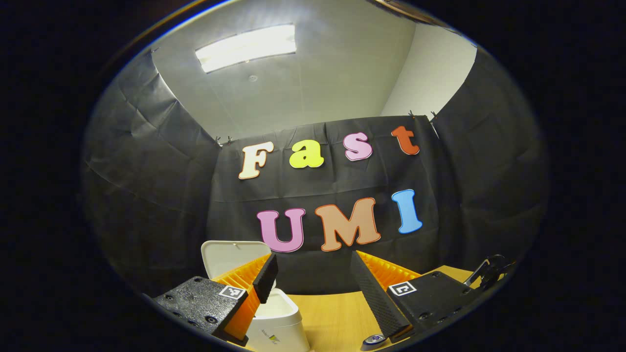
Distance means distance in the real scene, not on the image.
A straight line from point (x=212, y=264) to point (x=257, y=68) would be 2166 mm long.
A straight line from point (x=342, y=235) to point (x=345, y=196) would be 249 mm long.
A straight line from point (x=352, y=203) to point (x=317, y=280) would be 534 mm long.
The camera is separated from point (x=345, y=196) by 841 mm.
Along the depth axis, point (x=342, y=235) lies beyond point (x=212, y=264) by 483 mm.
